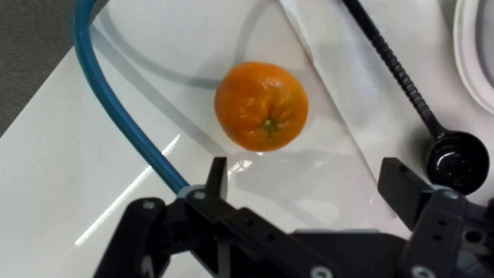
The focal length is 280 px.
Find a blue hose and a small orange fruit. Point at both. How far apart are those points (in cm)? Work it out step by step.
Blue hose: pixel (115, 115), depth ≈ 13.7 cm
Small orange fruit: pixel (260, 105), depth ≈ 15.4 cm
Gap across the image ≈ 7.1 cm
Depth gap = 15.4 - 13.7 = 1.7 cm
Straight-line distance = √(gap across the image² + depth gap²) = √(7.1² + 1.7²) = 7.3 cm
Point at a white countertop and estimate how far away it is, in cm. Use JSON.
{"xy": [50, 173], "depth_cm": 19.8}
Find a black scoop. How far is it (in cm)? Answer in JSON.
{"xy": [457, 161], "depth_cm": 18.9}
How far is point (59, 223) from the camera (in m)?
0.211
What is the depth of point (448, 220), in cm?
9.4
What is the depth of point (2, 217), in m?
0.207
